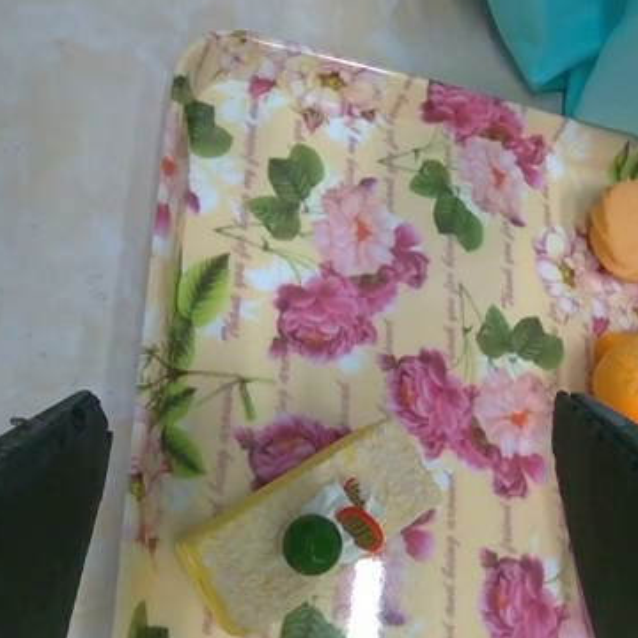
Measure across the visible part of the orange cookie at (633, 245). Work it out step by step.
Real span ~ 3.9 cm
Edge pixels: (633, 181), (633, 280)
Span in the image = 280 - 181 = 99 px
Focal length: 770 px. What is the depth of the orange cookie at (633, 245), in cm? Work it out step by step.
Depth = focal length * real span / span in the image = 770 * 3.9 / 99 = 30.3 cm
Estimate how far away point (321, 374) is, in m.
0.241
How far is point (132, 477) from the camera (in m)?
0.201
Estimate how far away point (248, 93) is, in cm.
26.2
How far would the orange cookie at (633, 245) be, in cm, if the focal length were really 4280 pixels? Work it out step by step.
Depth = focal length * real span / span in the image = 4280 * 3.9 / 99 = 168.6 cm
